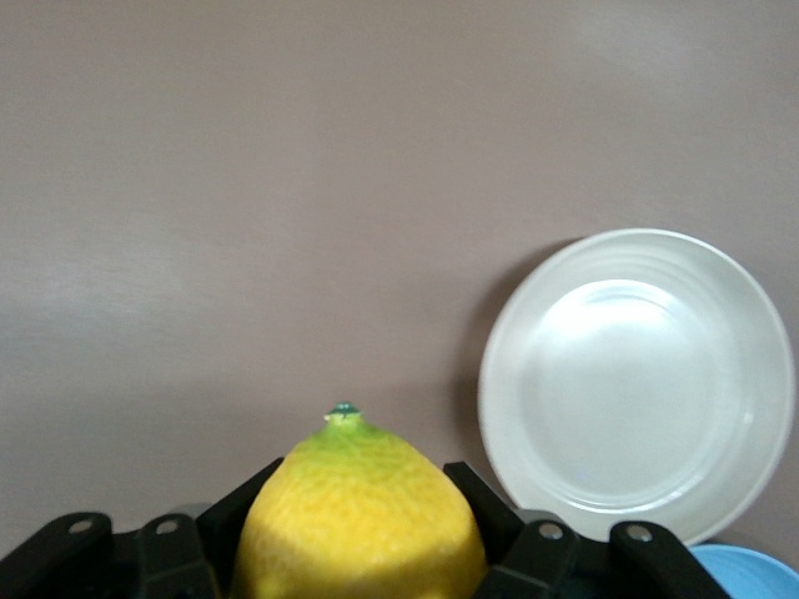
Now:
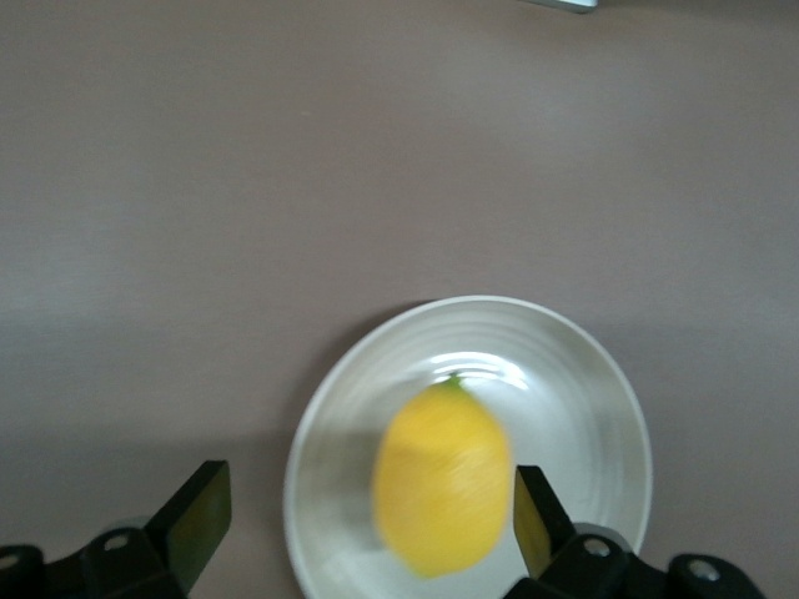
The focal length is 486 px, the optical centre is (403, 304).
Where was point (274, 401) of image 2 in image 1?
[452, 332]
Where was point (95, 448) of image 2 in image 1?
[317, 377]
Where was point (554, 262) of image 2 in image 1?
[690, 195]
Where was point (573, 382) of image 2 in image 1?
[715, 303]
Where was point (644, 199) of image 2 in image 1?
[779, 124]
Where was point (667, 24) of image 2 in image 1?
out of view
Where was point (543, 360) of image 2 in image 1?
[686, 284]
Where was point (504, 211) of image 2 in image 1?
[641, 151]
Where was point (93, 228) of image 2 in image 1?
[297, 199]
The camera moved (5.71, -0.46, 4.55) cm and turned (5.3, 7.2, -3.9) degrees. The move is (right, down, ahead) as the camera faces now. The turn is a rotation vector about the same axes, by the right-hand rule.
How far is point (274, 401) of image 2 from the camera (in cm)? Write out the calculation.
In image 1: (452, 332)
Lens distortion: small
Corrected for the turn = (452, 332) rotated by (-5.3, -7.2, 3.9) degrees = (387, 378)
Disparity in x = 387 - 274 = 113 px
Pixels from centre = 387 - 403 = -16 px
Depth = (focal length * move right - pixels from centre * move ahead) / disparity = (486 * 5.71 - (-16) * 4.55) / 113 = (2775.06 - (-72.8)) / 113 = 2847.86 / 113 = 25.2 cm
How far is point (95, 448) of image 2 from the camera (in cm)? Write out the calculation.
In image 1: (317, 377)
Lens distortion: small
Corrected for the turn = (317, 377) rotated by (-5.3, -7.2, 3.9) degrees = (243, 418)
Disparity in x = 243 - 95 = 148 px
Pixels from centre = 243 - 403 = -160 px
Depth = (focal length * move right - pixels from centre * move ahead) / disparity = (486 * 5.71 - (-160) * 4.55) / 148 = (2775.06 - (-728)) / 148 = 3503.06 / 148 = 23.7 cm
